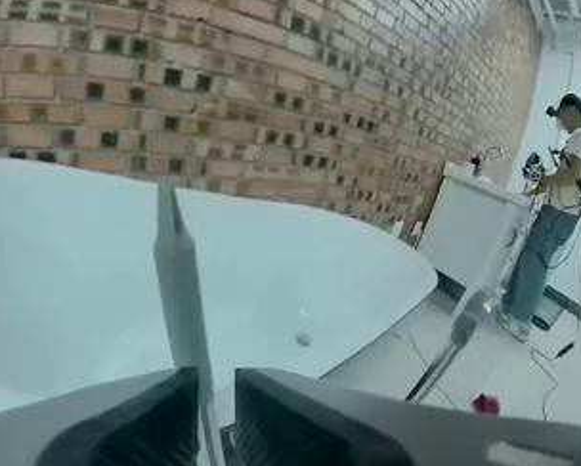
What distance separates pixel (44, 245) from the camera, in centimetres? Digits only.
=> 46.2
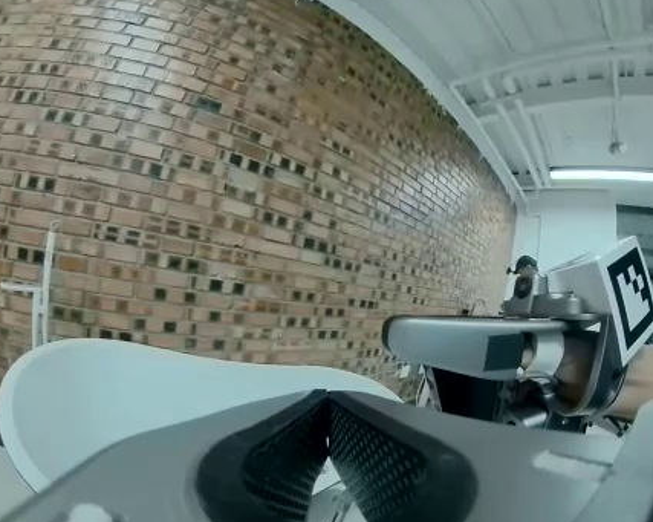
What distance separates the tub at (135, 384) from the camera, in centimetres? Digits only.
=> 55.6
